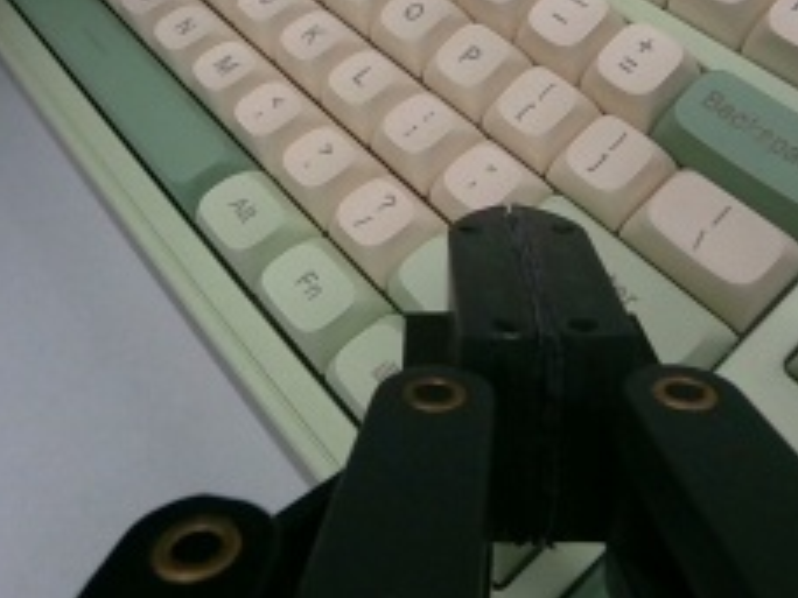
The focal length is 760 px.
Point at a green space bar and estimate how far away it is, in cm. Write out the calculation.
Pixel: (183, 145)
Edges: (85, 93), (141, 46)
Apparent size = √((141 - 85)² + (93 - 46)²) = 73 px
True size ≈ 1.7 cm
Distance = focal length · true size / apparent size = 760 · 1.7 / 73 = 17.7 cm
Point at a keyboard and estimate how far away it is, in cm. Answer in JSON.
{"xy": [358, 19], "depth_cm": 17.5}
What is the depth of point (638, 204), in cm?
13.7
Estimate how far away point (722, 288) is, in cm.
12.4
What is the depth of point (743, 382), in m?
0.121
